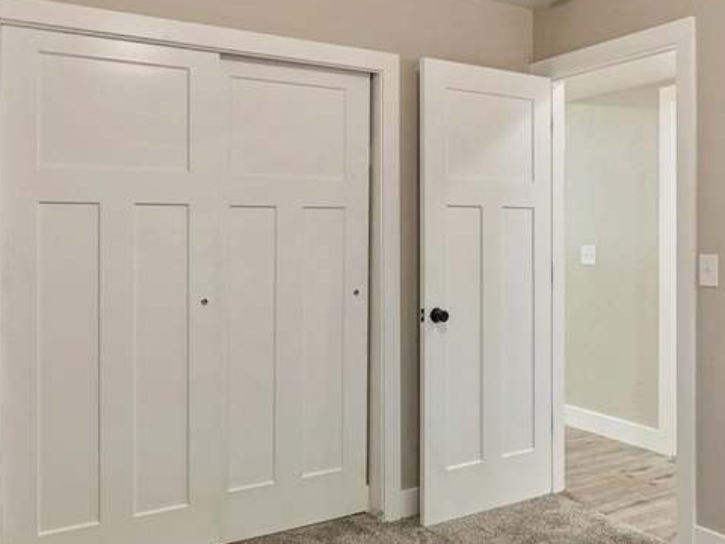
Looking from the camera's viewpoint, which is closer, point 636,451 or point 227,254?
point 227,254

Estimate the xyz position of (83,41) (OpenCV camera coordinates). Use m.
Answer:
(-0.96, -0.80, 2.63)

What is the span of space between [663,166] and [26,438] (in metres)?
3.71

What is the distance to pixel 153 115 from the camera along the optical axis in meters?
2.76

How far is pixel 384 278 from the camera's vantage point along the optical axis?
126 inches

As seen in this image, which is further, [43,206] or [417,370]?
[417,370]

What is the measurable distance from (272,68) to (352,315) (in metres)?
1.09

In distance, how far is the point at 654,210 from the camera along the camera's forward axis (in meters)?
4.46

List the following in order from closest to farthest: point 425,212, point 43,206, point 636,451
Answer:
1. point 43,206
2. point 425,212
3. point 636,451

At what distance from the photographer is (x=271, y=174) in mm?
3037

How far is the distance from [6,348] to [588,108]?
3.83 metres

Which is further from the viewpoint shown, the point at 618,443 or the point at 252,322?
the point at 618,443

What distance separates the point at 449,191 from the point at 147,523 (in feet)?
5.92

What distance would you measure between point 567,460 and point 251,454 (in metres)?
2.07

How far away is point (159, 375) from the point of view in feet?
9.13

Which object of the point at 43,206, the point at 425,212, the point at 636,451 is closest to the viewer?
the point at 43,206

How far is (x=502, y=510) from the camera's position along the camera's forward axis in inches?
132

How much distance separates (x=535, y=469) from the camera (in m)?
3.50

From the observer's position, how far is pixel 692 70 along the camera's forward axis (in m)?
2.81

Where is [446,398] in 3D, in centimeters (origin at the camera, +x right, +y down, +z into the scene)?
(38, 56, 321)

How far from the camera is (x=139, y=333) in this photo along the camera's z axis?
2744 mm

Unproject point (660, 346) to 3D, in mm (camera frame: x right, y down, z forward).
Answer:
(1827, 458, 4381)

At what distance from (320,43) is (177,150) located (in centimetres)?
76
